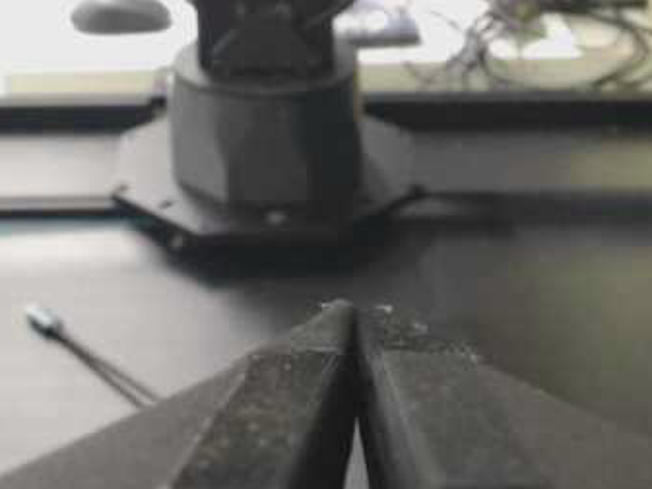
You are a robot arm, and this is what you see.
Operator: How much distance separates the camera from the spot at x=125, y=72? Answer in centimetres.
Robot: 100.7 centimetres
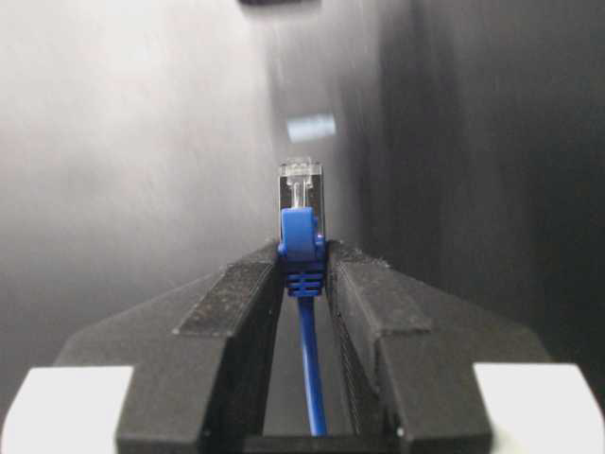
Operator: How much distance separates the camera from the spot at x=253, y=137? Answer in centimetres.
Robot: 23.9 centimetres
